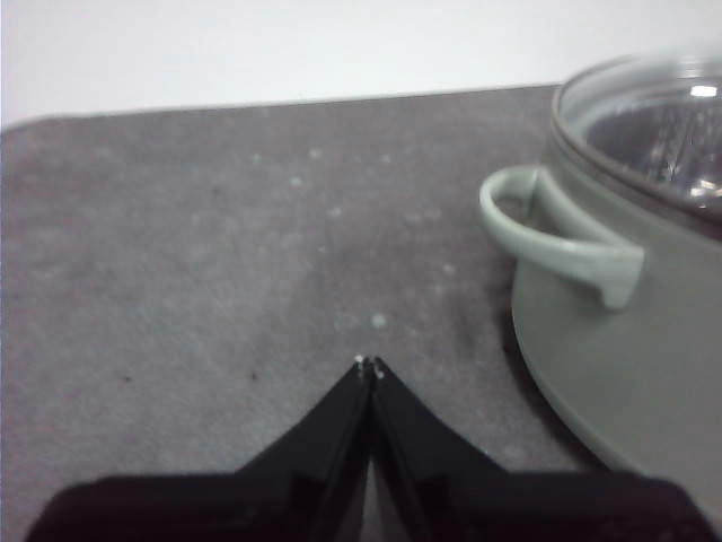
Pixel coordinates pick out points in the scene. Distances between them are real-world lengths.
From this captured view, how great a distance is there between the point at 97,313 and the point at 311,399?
0.574 feet

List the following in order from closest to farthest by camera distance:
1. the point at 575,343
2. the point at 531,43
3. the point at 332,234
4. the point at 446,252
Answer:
the point at 575,343, the point at 446,252, the point at 332,234, the point at 531,43

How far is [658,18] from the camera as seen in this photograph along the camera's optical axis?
0.683 m

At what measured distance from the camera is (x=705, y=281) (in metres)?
0.154

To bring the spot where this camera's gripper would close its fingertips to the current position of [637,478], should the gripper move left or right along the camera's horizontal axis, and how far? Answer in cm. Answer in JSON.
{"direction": "right", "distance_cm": 3.0}

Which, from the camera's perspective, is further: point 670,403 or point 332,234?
point 332,234

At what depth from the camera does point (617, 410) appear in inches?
7.66

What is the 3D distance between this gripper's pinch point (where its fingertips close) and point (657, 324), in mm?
103

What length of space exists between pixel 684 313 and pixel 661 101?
0.550 feet

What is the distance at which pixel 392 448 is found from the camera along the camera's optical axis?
0.292 feet

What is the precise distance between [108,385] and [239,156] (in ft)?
1.097

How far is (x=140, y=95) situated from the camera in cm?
71.7

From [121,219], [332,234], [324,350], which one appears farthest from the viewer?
[121,219]

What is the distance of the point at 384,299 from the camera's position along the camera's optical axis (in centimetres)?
34.7

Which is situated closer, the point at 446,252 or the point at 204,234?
the point at 446,252

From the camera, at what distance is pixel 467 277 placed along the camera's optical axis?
0.363m

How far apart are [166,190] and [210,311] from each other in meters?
0.212

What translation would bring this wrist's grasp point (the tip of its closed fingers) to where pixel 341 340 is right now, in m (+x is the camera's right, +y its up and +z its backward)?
(-0.017, -0.016, -0.184)

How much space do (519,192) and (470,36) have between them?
21.53 inches

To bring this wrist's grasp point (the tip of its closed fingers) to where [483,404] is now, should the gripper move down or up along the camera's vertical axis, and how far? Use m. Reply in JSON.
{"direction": "down", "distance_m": 0.043}

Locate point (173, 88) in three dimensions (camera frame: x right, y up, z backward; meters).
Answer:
(-0.272, 0.254, -0.713)

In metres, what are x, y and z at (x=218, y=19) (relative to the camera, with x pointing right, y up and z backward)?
(-0.196, 0.326, -0.666)

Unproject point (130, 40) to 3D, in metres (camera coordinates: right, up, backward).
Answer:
(-0.314, 0.304, -0.676)

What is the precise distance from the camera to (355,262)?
38.7 centimetres

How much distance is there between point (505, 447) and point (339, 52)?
59.5 cm

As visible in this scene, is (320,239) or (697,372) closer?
(697,372)

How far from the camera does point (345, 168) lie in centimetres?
52.7
